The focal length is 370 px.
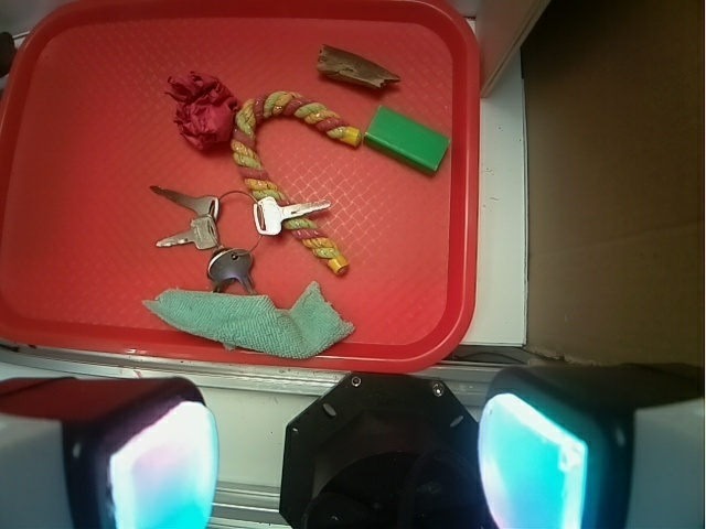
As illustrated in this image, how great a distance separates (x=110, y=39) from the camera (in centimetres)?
30.7

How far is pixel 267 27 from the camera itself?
0.302m

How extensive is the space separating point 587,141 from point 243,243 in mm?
245

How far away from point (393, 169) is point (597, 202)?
0.142 metres

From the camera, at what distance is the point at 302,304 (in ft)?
0.911

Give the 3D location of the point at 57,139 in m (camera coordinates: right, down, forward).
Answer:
(-0.246, -0.116, 0.302)

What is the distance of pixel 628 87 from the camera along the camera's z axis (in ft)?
0.560

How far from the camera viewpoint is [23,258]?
296 millimetres

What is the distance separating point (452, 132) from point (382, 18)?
0.384 ft

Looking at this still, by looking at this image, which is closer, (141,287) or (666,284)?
(666,284)

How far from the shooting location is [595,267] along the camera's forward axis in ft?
0.662

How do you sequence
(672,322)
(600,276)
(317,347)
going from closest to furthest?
(672,322)
(600,276)
(317,347)

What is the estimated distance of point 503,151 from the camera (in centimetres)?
28.8

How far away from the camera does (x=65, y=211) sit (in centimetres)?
29.7

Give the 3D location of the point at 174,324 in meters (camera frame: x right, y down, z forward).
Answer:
(-0.121, 0.041, 0.271)

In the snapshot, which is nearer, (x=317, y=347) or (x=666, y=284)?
(x=666, y=284)

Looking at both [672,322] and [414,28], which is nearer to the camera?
[672,322]

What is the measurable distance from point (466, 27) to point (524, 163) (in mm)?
122

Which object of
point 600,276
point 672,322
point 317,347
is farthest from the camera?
point 317,347

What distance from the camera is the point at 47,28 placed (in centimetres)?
30.3

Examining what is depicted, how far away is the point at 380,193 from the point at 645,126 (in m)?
0.171

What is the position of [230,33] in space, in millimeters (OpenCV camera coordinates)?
(-91, -204, 303)

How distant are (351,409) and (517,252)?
175mm
